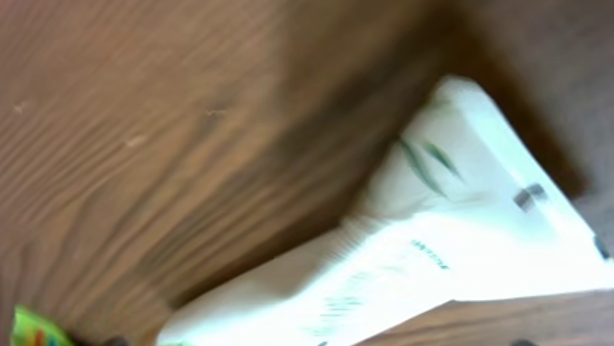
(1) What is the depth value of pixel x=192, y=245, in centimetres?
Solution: 22.3 centimetres
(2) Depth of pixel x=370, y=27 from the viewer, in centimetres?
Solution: 14.1 centimetres
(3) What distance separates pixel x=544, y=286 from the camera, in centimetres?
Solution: 13.4 centimetres
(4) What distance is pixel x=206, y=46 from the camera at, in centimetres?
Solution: 16.4 centimetres
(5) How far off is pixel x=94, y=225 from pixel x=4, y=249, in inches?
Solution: 3.6 inches
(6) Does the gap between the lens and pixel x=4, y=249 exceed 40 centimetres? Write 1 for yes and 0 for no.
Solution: 0
